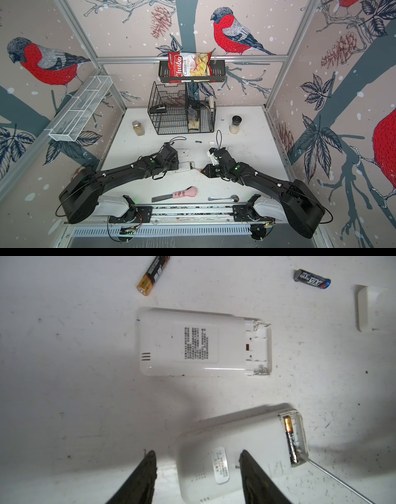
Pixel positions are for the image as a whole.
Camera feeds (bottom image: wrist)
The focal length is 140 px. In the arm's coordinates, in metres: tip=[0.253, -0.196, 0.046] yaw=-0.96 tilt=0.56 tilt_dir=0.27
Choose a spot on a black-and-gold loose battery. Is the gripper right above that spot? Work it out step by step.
Black-and-gold loose battery: pixel (153, 275)
Where the gripper would land: (189, 442)
Error right in the picture ≈ -0.032 m
Error up in the picture ≈ 0.136 m
Picture right, in the arm's axes = (cos(yaw), sin(yaw)) = (cos(-0.96), sin(-0.96)) = (0.574, -0.819)
Picture up, in the arm's axes = (-sin(yaw), cos(yaw)) = (0.819, 0.574)
Move = error right × picture right + error up × picture up = -0.032 × (0.574, -0.819) + 0.136 × (0.819, 0.574) = (0.093, 0.104) m
Target = tip + move = (0.253, -0.196) + (0.093, 0.104) = (0.346, -0.092) m
Distance to move = √(0.093² + 0.104²) = 0.140 m
Lined up (within 0.02 m)? 0.140 ≥ 0.02, so no
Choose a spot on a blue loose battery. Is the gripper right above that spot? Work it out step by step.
Blue loose battery: pixel (312, 278)
Where the gripper would land: (189, 442)
Error right in the picture ≈ 0.141 m
Error up in the picture ≈ 0.158 m
Picture right, in the arm's axes = (cos(yaw), sin(yaw)) = (cos(-0.96), sin(-0.96)) = (0.574, -0.819)
Picture up, in the arm's axes = (-sin(yaw), cos(yaw)) = (0.819, 0.574)
Move = error right × picture right + error up × picture up = 0.141 × (0.574, -0.819) + 0.158 × (0.819, 0.574) = (0.210, -0.025) m
Target = tip + move = (0.253, -0.196) + (0.210, -0.025) = (0.463, -0.221) m
Distance to move = √(0.210² + (-0.025)²) = 0.211 m
Lined up (within 0.02 m)? 0.211 ≥ 0.02, so no
